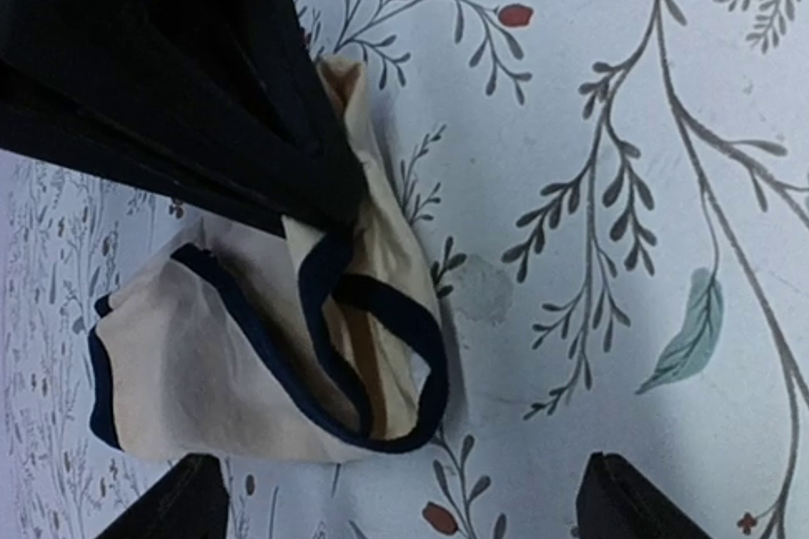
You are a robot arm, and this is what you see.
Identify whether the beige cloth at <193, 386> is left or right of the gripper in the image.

Left.

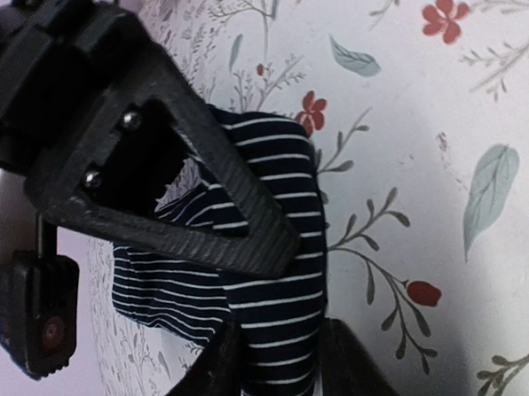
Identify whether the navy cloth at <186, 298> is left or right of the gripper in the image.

Left.

